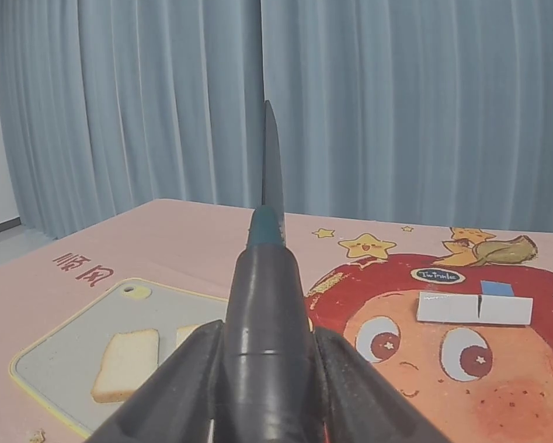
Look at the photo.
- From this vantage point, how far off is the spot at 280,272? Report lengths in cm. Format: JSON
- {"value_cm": 8.3}
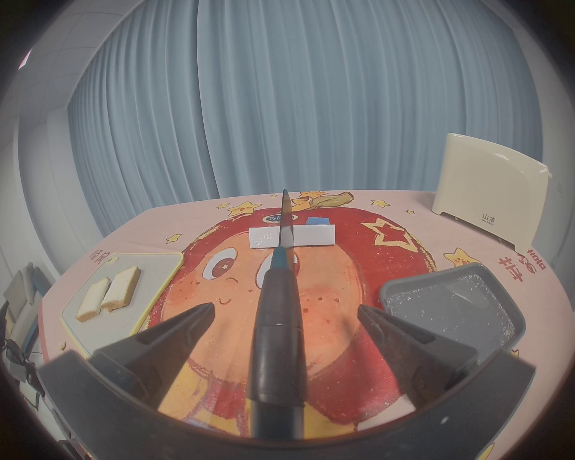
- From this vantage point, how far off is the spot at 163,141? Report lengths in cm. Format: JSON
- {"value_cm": 84.3}
